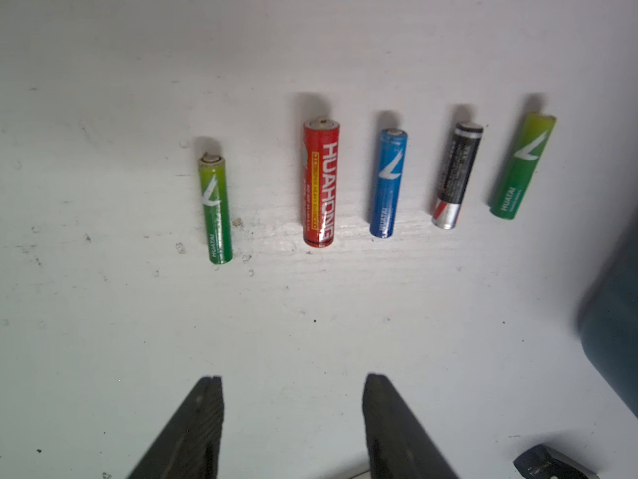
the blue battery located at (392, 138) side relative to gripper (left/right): right
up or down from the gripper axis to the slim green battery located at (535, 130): up
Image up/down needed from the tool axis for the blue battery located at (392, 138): up
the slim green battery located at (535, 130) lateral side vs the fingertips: right
